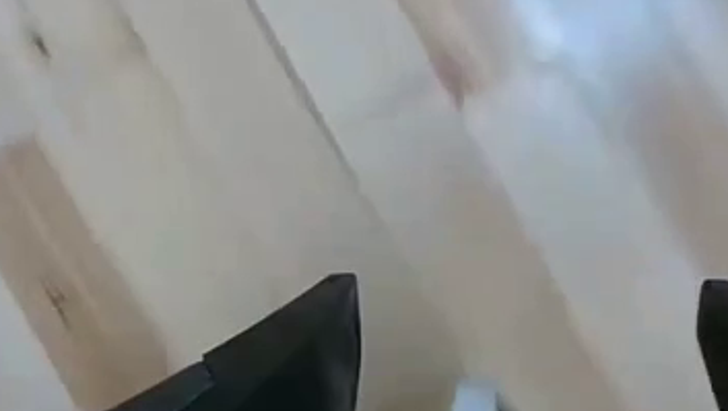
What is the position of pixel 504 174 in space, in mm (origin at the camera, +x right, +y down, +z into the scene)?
(51, -11, 237)

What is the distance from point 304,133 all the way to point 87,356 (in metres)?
0.119

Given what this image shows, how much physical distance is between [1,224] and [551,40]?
0.219 metres

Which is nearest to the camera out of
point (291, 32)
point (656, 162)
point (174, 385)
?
point (174, 385)

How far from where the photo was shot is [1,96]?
10.87 inches

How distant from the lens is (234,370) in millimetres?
75

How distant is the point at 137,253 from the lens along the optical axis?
0.879 feet

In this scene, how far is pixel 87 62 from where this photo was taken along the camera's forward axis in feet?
0.879

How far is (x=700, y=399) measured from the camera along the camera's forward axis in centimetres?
22.6

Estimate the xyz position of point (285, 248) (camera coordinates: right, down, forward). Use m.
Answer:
(-0.028, 0.016, 0.256)

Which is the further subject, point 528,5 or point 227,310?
point 227,310

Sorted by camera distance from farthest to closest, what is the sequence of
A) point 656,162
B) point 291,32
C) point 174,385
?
point 291,32
point 656,162
point 174,385

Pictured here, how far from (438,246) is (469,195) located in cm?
2.2

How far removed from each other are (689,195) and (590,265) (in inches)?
1.70

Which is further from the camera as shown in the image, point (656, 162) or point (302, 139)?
point (302, 139)

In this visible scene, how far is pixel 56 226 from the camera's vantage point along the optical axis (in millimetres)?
274

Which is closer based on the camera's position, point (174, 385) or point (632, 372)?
point (174, 385)

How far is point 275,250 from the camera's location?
25.6 centimetres

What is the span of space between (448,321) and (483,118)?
0.245ft

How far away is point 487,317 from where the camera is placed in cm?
24.1

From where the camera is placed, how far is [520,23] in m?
0.233

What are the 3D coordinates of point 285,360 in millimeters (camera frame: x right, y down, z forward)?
(-8, 17, 77)

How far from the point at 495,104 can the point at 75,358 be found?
18.6 centimetres
